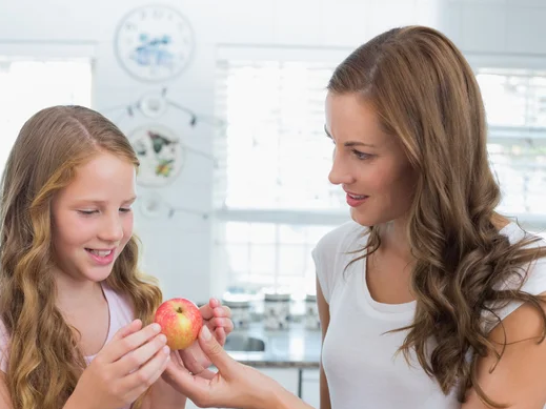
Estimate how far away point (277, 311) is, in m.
3.529
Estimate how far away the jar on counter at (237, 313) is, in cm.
353.7
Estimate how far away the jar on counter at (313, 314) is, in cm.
353.3
